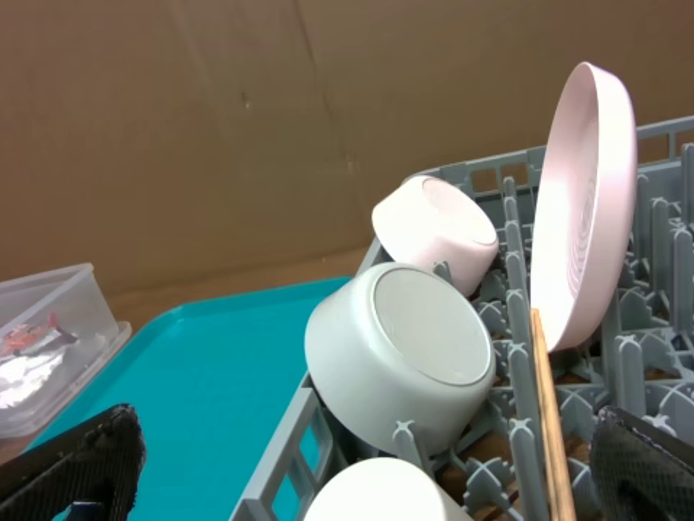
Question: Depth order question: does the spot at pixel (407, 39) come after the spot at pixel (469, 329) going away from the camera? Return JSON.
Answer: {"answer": true}

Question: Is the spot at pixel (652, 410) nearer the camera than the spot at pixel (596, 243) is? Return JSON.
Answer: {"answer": false}

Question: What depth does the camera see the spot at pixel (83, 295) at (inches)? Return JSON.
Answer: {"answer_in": 22.6}

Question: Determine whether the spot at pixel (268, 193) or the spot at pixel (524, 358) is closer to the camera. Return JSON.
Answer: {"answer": "spot at pixel (524, 358)"}

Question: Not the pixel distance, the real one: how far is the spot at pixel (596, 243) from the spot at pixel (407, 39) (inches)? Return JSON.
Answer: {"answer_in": 15.5}

